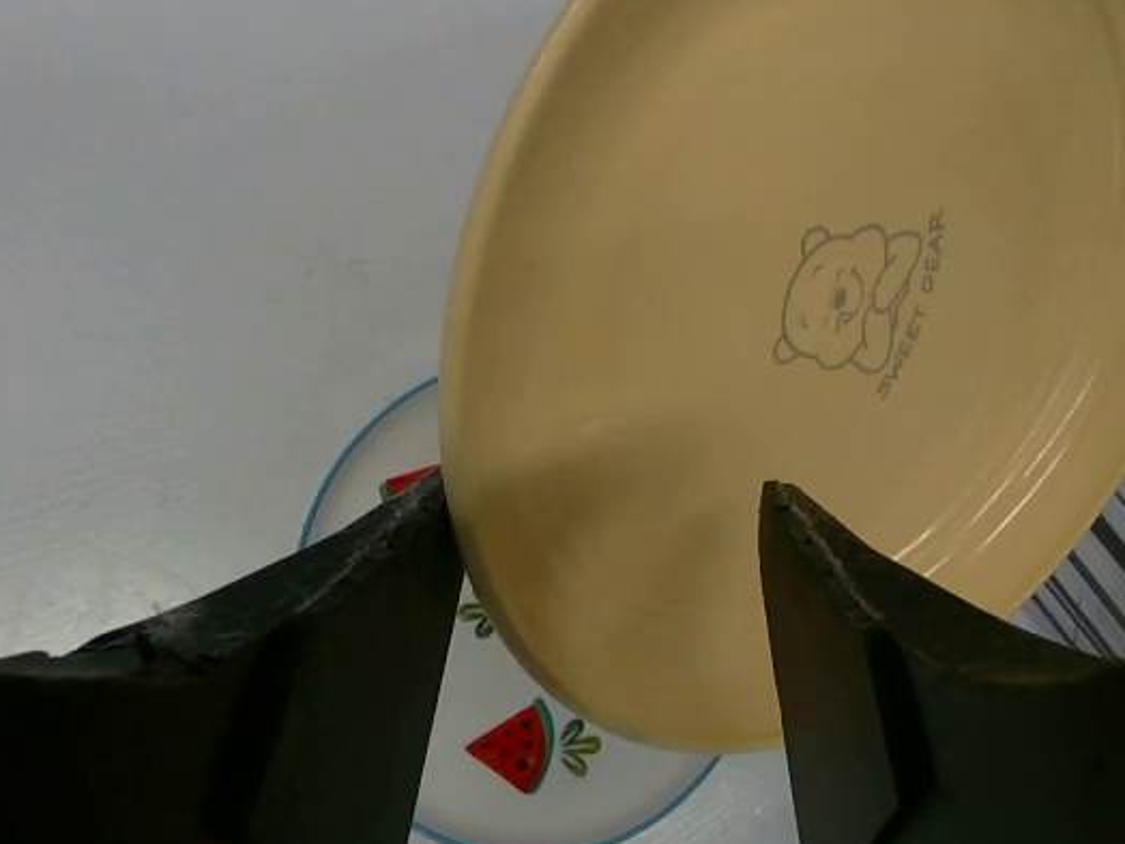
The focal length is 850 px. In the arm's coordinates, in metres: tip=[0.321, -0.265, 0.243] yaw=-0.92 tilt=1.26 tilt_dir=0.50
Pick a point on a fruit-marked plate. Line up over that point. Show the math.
Fruit-marked plate: at (527, 784)
Where the gripper would land: (594, 503)
Gap right in the image ≈ 0.058 m, ignoring height (the point only appears left of the landing spot because of the viewpoint)
Gap up in the image ≈ -0.067 m
Image right, in the arm's axes = (cos(yaw), sin(yaw)) = (cos(-0.92), sin(-0.92)) = (0.606, -0.796)
Image up, in the arm's axes = (-sin(yaw), cos(yaw)) = (0.796, 0.606)
Move = gap right × image right + gap up × image up = 0.058 × (0.606, -0.796) + (-0.067) × (0.796, 0.606) = (-0.018, -0.087) m
Goal = tip + move = (0.321, -0.265) + (-0.018, -0.087) = (0.303, -0.352) m
Distance to move = √((-0.018)² + (-0.087)²) = 0.089 m
Already lined up (within 0.02 m)? 0.089 ≥ 0.02, so no
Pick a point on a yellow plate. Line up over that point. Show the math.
Yellow plate: at (812, 226)
Where the gripper would land: (594, 503)
Gap right in the image ≈ 0.035 m
Gap up in the image ≈ 0.054 m
Image right, in the arm's axes = (cos(yaw), sin(yaw)) = (cos(-0.92), sin(-0.92)) = (0.606, -0.796)
Image up, in the arm's axes = (-sin(yaw), cos(yaw)) = (0.796, 0.606)
Move = gap right × image right + gap up × image up = 0.035 × (0.606, -0.796) + 0.054 × (0.796, 0.606) = (0.064, 0.005) m
Goal = tip + move = (0.321, -0.265) + (0.064, 0.005) = (0.385, -0.260) m
Distance to move = √(0.064² + 0.005²) = 0.064 m
Already lined up (within 0.02 m)? 0.064 ≥ 0.02, so no
